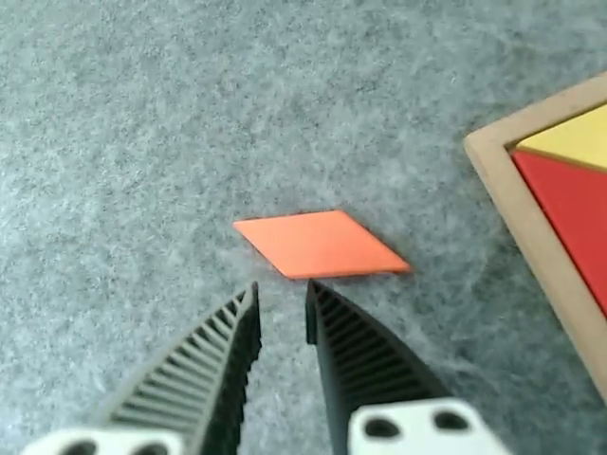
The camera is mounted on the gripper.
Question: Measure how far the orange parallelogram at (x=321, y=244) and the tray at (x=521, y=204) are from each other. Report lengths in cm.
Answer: 6.9

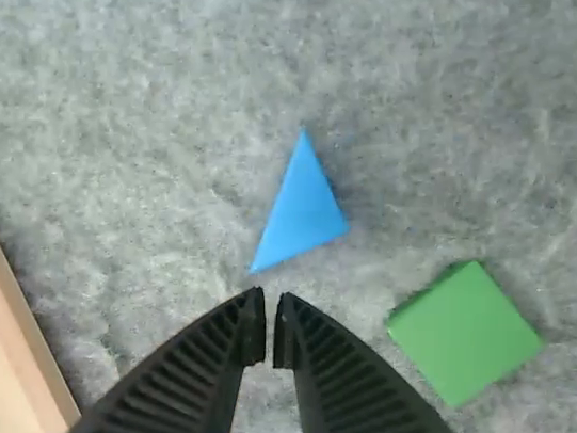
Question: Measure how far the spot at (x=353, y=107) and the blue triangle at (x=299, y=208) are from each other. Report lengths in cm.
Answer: 3.8

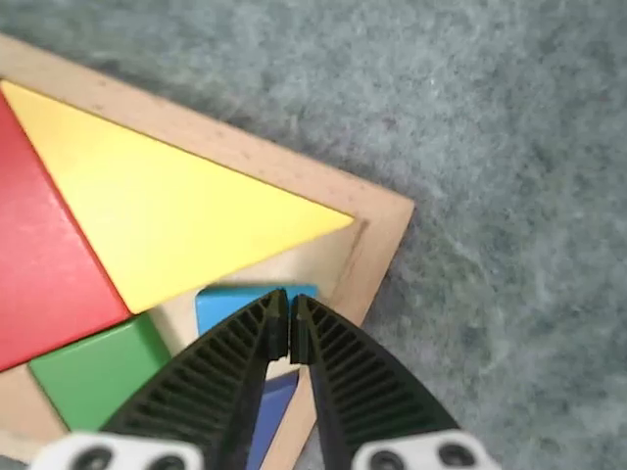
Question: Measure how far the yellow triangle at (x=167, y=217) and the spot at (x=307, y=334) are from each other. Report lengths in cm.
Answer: 5.1

